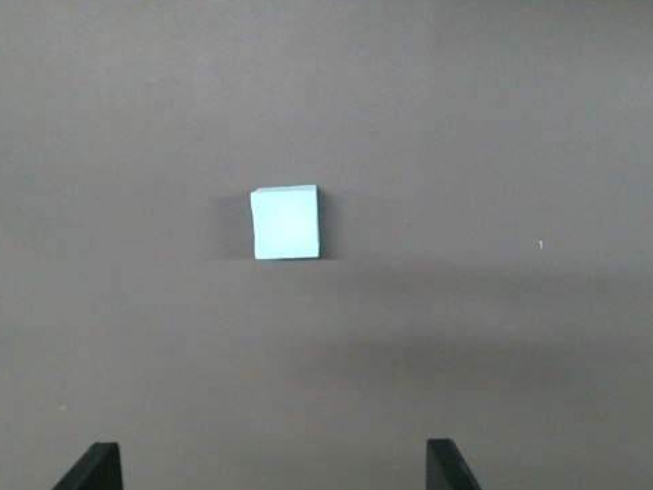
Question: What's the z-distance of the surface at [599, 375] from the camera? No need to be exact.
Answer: roughly 0.56 metres

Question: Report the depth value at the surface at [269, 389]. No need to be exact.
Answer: roughly 0.56 metres

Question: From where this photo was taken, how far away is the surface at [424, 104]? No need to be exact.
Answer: roughly 0.51 metres

